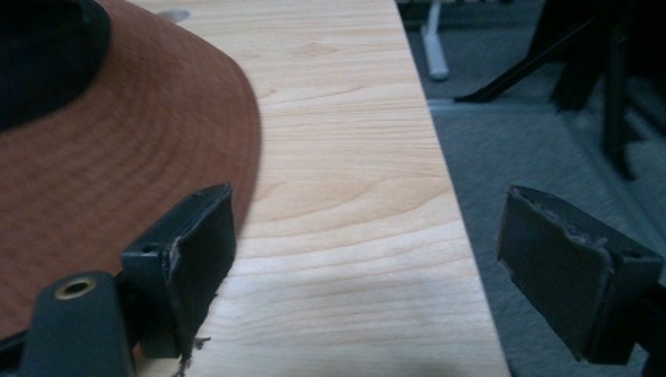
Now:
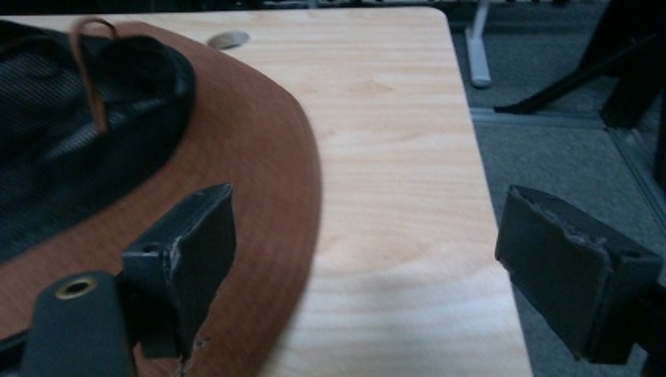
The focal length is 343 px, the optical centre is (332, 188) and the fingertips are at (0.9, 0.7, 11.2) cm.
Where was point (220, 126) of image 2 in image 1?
[144, 78]
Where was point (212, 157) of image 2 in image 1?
[133, 107]
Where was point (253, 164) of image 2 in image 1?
[185, 118]
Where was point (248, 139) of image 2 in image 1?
[180, 95]
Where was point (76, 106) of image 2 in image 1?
out of view
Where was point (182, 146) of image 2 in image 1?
[93, 90]
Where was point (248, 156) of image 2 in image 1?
[179, 111]
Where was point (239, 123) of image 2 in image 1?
[168, 79]
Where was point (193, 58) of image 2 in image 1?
[110, 8]
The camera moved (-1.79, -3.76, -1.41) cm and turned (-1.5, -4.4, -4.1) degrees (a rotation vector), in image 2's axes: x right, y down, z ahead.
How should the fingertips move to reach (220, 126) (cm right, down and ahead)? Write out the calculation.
Same point in image 1: (144, 78)
Lens distortion: small
Corrected for the turn = (144, 78) rotated by (1.5, 4.4, 4.1) degrees = (184, 60)
Shift in y = 60 − 126 = -66 px
Pixels from centre = 60 − 188 = -128 px
Depth = (focal length × move down − pixels from centre × move ahead) ÷ shift = (343 × (-3.76) − (-128) × (-1.41)) ÷ (-66) = (-1289.68 − 180.48) ÷ (-66) = -1470.16 ÷ (-66) = 22.3 cm
Right of the camera = (x − centre x) × depth ÷ focal length = (220 − 332) × 22.3 ÷ 343 = -7.3 cm
Down from the camera = (y − centre y) × depth ÷ focal length = (126 − 188) × 22.3 ÷ 343 = -4.0 cm
From the fingertips = (right, down, depth) − fingertips = (-7.3, -4.0, 22.3) − (0.9, 0.7, 11.2) = (-8.2, -4.7, 11.1) cm
If I closed now, would that point be between the fingertips? no
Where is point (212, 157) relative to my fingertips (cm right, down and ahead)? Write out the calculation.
Same point in image 1: (133, 107)
Lens distortion: small
Corrected for the turn = (133, 107) rotated by (1.5, 4.4, 4.1) degrees = (172, 88)
Shift in y = 88 − 157 = -69 px
Pixels from centre = 88 − 188 = -100 px
Depth = (focal length × move down − pixels from centre × move ahead) ÷ shift = (343 × (-3.76) − (-100) × (-1.41)) ÷ (-69) = (-1289.68 − 141) ÷ (-69) = -1430.68 ÷ (-69) = 20.7 cm
Right of the camera = (x − centre x) × depth ÷ focal length = (212 − 332) × 20.7 ÷ 343 = -7.2 cm
Down from the camera = (y − centre y) × depth ÷ focal length = (157 − 188) × 20.7 ÷ 343 = -1.9 cm
From the fingertips = (right, down, depth) − fingertips = (-7.2, -1.9, 20.7) − (0.9, 0.7, 11.2) = (-8.1, -2.6, 9.5) cm
If I closed now, would that point be between the fingertips? no
